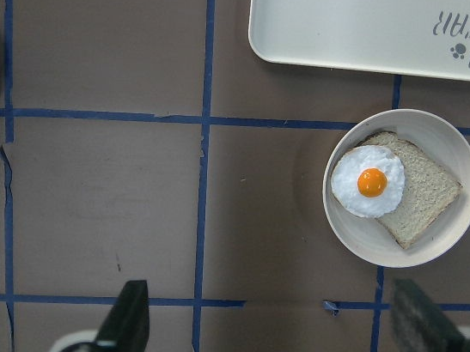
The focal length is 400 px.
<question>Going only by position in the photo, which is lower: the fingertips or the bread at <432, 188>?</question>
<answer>the fingertips</answer>
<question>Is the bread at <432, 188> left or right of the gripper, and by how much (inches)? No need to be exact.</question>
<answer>right by 9 inches</answer>
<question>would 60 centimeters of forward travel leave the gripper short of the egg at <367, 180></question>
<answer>no</answer>
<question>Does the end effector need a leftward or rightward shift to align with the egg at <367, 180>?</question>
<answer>right</answer>
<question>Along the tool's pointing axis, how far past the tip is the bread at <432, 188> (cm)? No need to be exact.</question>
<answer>34 centimeters</answer>
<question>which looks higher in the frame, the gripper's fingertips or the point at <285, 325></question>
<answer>the gripper's fingertips</answer>
